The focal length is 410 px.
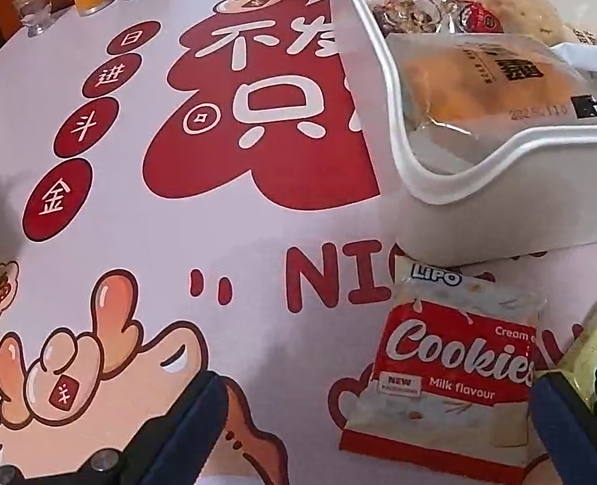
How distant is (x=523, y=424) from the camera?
0.122 meters

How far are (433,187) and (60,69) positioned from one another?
388mm

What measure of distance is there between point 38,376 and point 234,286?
11.1 centimetres

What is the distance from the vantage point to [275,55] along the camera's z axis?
0.918 ft

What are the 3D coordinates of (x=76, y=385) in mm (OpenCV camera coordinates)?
(-104, 62, 158)

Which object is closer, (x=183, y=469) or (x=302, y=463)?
(x=183, y=469)

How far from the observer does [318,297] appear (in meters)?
0.170

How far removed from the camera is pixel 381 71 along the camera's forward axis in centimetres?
11.8

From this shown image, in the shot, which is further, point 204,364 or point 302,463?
point 204,364

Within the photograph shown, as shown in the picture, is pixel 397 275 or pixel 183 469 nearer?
pixel 183 469

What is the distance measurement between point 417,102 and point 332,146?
0.266 feet

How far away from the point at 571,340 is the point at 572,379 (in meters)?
0.026

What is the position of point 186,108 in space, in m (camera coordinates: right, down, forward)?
(-0.077, -0.088, 0.255)

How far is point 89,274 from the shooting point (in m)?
0.190

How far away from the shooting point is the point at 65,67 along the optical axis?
33.0 centimetres

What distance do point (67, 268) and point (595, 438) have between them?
231mm

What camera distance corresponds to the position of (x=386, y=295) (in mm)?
167

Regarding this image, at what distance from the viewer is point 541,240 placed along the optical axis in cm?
15.5

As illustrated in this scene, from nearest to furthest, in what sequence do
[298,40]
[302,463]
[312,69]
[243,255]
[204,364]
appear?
1. [302,463]
2. [204,364]
3. [243,255]
4. [312,69]
5. [298,40]

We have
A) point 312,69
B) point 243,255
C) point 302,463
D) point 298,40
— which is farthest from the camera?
point 298,40

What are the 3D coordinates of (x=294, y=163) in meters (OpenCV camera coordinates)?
(-0.003, -0.042, 0.215)

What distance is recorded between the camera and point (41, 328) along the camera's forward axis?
17.6 cm

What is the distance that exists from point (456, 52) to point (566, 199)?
0.078 metres
